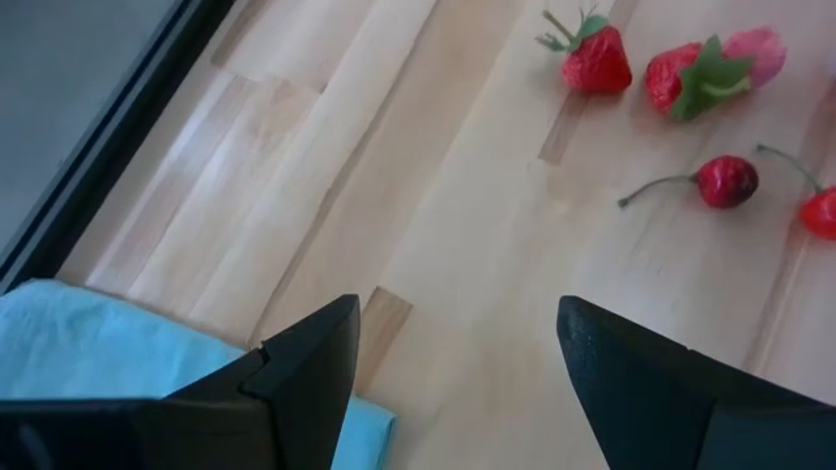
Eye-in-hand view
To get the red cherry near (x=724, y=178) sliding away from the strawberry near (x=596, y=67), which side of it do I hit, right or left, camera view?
left
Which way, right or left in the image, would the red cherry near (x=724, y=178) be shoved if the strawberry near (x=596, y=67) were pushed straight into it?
right
